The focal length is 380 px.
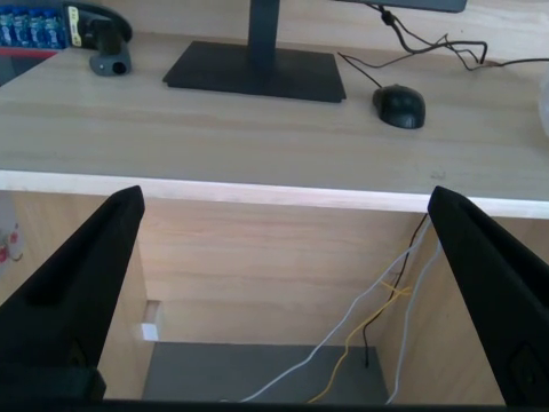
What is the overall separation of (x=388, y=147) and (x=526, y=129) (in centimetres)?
20.6

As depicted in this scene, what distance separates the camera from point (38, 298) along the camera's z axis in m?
0.08

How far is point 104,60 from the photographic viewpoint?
449mm

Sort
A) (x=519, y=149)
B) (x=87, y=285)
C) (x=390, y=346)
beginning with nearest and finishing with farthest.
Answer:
(x=87, y=285), (x=519, y=149), (x=390, y=346)

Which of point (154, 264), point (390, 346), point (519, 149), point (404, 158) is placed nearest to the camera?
point (404, 158)

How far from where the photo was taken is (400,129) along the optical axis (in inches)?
16.20

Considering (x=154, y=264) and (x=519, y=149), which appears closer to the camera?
(x=519, y=149)

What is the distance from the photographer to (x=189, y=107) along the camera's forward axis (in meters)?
0.40

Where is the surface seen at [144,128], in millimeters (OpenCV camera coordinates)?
(-120, -71, 340)

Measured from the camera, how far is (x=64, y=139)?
304 millimetres

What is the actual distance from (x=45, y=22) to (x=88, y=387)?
187.2 cm

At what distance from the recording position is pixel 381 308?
1.07 meters

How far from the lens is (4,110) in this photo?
0.34 m

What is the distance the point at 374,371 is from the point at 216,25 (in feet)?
3.38

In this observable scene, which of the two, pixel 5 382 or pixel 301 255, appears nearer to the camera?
pixel 5 382

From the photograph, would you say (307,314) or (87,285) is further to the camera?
(307,314)

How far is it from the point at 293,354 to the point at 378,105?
2.991 ft

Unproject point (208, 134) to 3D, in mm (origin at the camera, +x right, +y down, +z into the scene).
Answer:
(-61, -65, 344)

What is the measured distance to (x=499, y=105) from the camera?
1.701 feet

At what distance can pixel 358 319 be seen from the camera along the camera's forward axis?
110.2cm

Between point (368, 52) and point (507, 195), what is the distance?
0.47 metres

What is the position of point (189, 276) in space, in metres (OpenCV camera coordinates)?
(-0.232, 0.192, 0.998)

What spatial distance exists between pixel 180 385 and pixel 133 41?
91.3 centimetres
